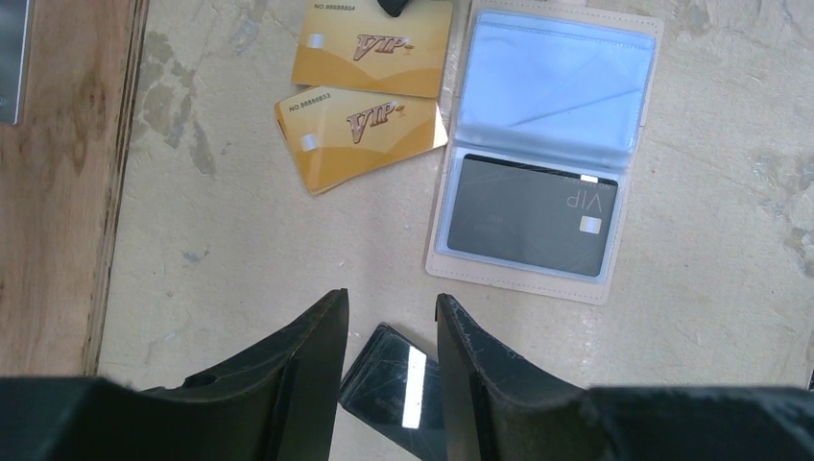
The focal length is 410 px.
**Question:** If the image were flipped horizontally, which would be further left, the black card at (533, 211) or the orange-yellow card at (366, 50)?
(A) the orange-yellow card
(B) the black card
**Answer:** B

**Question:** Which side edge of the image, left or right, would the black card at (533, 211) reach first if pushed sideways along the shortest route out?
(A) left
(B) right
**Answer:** B

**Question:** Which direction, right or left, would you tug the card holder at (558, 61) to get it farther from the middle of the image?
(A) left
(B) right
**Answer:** B

